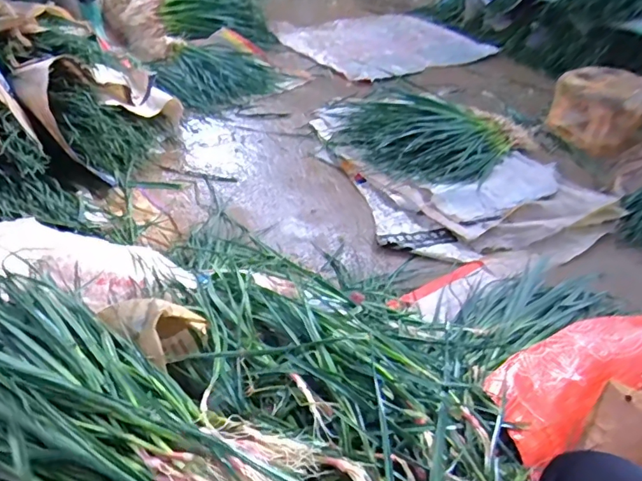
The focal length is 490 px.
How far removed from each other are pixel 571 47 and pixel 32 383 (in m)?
2.426

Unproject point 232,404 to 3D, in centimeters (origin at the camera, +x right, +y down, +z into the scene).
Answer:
(-10.6, 19.7, 58.4)

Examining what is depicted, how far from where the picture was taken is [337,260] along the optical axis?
1181 millimetres

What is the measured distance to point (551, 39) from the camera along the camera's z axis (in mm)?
2238

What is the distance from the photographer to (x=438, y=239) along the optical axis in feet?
4.062

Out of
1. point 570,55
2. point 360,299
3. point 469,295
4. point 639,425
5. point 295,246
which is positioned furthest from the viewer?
point 570,55

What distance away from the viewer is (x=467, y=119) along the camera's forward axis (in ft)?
5.465

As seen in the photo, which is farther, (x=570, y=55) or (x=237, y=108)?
(x=570, y=55)

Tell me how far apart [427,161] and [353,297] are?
2.525 feet

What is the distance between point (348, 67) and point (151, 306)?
65.64 inches

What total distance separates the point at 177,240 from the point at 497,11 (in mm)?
2054

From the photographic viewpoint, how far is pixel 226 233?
119.9cm

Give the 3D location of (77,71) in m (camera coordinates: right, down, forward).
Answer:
(-0.647, -0.449, 1.300)

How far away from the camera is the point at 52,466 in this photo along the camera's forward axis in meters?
0.456

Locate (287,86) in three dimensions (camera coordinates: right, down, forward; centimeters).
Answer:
(-13.1, -60.6, 191.7)

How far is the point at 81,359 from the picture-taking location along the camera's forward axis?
1.802 feet

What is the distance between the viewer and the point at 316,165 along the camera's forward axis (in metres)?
1.501

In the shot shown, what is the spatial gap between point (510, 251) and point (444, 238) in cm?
17.5

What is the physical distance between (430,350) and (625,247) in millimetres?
934

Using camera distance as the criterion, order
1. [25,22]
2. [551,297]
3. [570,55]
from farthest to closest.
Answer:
[570,55] → [25,22] → [551,297]

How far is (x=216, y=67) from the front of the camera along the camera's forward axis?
1894 mm

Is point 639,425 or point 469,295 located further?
point 469,295

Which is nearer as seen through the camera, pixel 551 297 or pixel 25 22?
pixel 551 297
